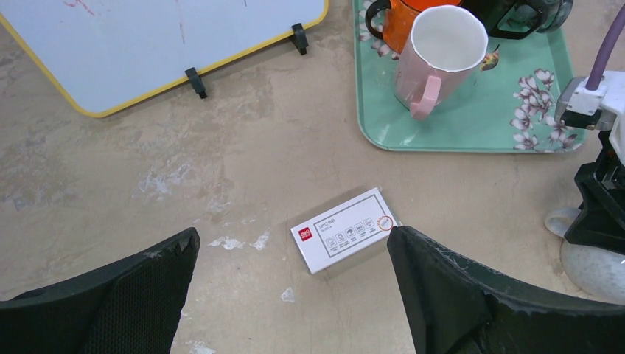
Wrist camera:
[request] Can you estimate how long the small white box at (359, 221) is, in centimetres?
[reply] 10.9 centimetres
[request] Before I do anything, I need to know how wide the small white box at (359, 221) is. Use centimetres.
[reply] 5.3 centimetres
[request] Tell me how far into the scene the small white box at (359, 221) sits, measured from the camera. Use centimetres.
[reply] 35.4 centimetres
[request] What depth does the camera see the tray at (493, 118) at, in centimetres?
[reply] 43.1 centimetres
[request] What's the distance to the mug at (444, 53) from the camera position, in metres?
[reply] 0.358 metres
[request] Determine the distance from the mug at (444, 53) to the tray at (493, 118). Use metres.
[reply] 0.135 metres
